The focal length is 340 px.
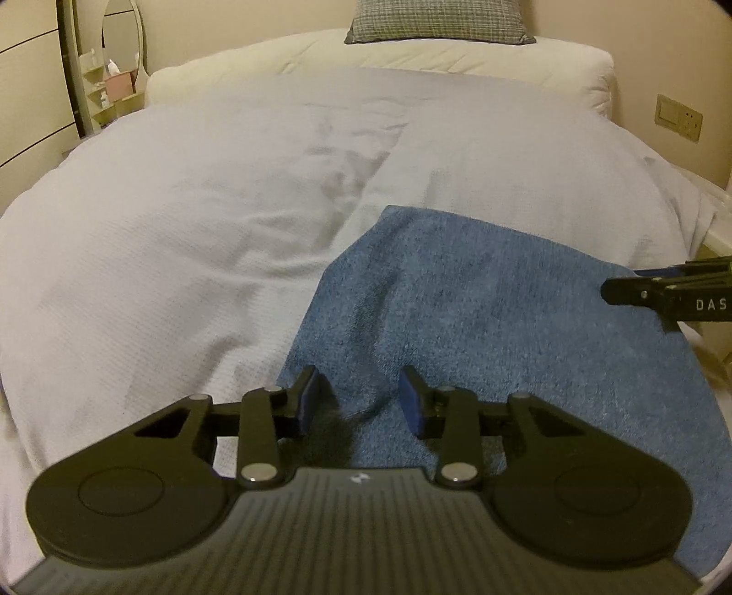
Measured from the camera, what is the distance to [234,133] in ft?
1.30

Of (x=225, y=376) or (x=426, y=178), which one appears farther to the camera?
(x=426, y=178)

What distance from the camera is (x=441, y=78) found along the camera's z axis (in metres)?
0.53

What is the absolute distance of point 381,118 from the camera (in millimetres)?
433

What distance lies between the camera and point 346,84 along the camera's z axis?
21.39 inches

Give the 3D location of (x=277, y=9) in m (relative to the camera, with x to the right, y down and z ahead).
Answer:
(-0.258, -0.872, 0.754)

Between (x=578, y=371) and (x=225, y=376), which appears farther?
(x=225, y=376)

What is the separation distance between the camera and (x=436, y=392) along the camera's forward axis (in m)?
0.10

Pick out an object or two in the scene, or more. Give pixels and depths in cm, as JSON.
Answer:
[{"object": "white quilted bedspread", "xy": [183, 238], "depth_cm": 22.8}]

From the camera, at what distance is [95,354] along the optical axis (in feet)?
0.56

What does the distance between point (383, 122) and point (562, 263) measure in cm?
34.5

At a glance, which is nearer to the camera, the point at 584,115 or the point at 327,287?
the point at 327,287

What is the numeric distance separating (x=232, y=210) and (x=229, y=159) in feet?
0.38

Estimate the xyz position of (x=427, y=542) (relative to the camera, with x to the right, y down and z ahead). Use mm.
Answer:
(11, 40, 42)

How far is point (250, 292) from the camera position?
0.738 feet

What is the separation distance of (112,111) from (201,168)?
1.61 metres

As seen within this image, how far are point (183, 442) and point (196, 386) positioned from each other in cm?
13.0

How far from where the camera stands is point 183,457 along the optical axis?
0.194 feet
